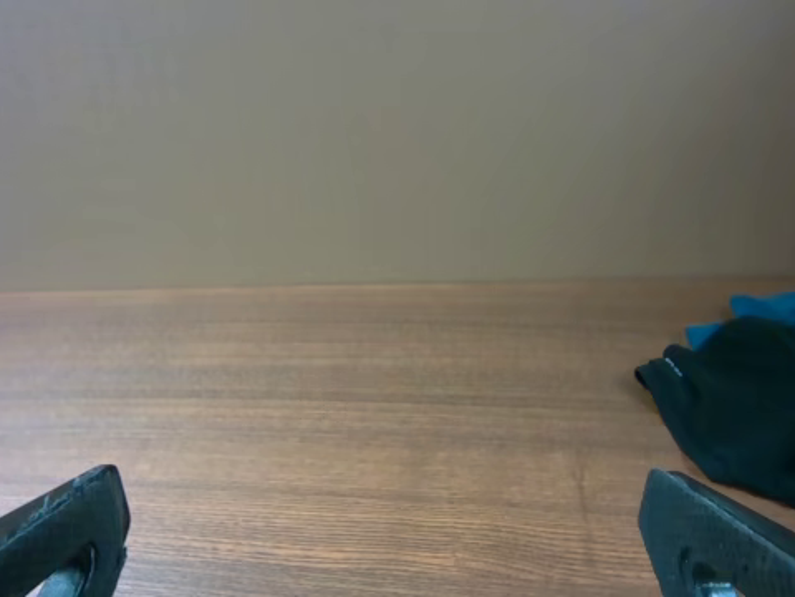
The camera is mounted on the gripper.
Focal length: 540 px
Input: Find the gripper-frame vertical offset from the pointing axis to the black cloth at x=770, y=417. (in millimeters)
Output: down: 143 mm
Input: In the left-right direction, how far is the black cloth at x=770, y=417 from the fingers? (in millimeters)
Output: right: 242 mm
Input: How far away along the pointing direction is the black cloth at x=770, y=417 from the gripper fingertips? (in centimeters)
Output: 21.2 cm
